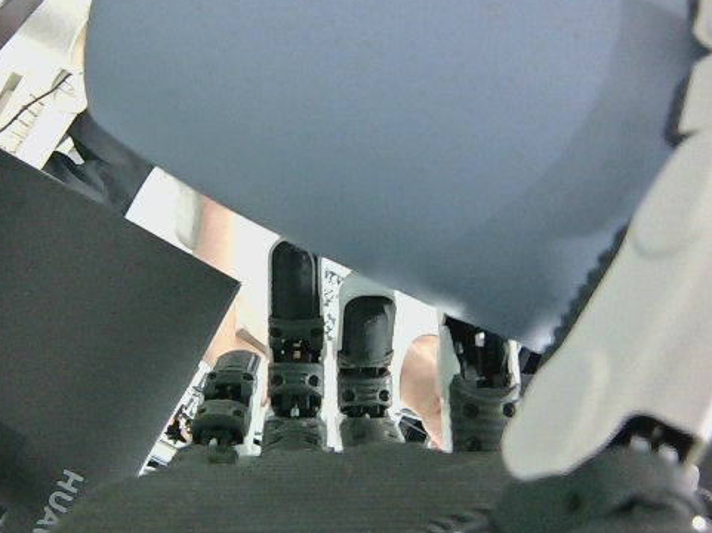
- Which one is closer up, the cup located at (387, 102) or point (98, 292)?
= cup located at (387, 102)
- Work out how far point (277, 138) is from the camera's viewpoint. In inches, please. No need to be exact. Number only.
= 4
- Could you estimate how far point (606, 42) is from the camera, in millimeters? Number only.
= 101
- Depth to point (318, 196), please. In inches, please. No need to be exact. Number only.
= 5
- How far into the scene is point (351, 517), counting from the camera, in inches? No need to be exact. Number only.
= 4
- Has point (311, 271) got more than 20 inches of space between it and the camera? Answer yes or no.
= no
